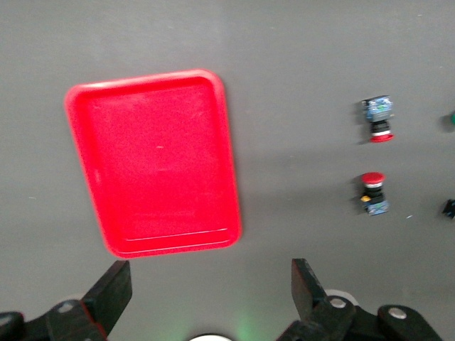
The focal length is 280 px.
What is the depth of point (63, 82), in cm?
47.3
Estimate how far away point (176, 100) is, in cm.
48.3
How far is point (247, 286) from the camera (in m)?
0.60
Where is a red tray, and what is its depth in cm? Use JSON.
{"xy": [151, 134], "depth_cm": 50.0}
